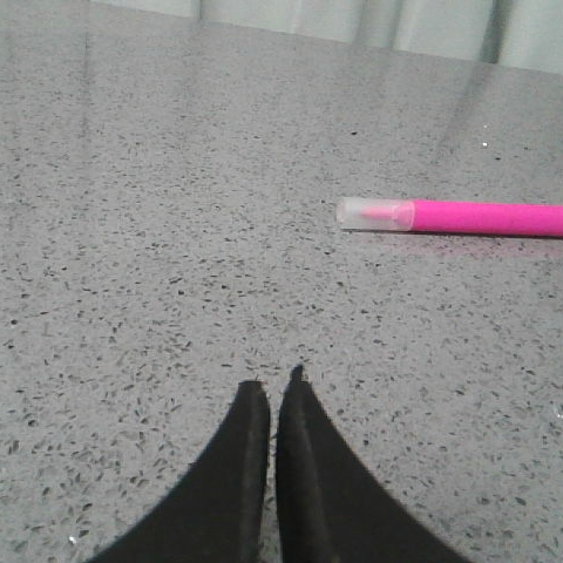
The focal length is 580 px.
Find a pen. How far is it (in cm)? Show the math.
Location: (461, 216)
Edges: (459, 234), (460, 201)
Size in the image = √((460 − 459)² + (234 − 201)²) = 33 px
Actual size ≈ 1.7 cm
Depth = focal length × actual size / size in the image = 580 × 1.7 / 33 = 29.9 cm
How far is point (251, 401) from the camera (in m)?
0.100
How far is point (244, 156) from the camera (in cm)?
33.2
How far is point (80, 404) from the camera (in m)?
0.171
